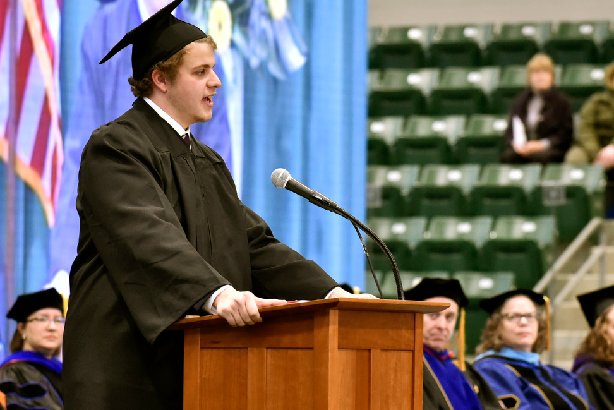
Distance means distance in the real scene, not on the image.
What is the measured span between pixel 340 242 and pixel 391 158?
25.0 ft

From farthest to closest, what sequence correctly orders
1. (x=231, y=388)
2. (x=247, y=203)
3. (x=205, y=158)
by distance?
1. (x=247, y=203)
2. (x=205, y=158)
3. (x=231, y=388)

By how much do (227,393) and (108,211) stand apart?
0.62 metres

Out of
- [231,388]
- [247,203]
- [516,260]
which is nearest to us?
[231,388]

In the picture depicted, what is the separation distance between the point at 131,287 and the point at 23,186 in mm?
7219

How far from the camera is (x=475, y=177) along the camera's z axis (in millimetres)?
22349

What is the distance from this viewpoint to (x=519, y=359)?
12.1 metres

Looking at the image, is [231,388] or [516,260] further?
[516,260]

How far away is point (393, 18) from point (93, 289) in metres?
23.4

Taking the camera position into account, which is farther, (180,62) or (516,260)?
(516,260)

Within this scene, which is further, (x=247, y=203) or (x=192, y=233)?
(x=247, y=203)

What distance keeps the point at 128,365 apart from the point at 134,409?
0.31 ft

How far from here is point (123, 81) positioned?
13.5 meters

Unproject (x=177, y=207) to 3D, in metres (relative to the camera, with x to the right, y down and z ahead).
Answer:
(-0.30, 0.01, 5.93)

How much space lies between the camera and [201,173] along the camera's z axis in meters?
6.11

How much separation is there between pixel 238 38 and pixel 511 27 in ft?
38.1

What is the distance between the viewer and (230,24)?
15439 mm

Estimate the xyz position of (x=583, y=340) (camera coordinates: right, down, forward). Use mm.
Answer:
(1406, 690, 13203)

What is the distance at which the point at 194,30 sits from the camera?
5941mm

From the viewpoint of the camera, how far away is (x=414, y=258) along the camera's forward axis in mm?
20834

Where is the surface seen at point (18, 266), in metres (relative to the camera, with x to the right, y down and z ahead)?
(-1.41, 0.30, 12.64)

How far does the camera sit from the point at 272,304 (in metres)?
4.91

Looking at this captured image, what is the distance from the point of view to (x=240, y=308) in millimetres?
4964
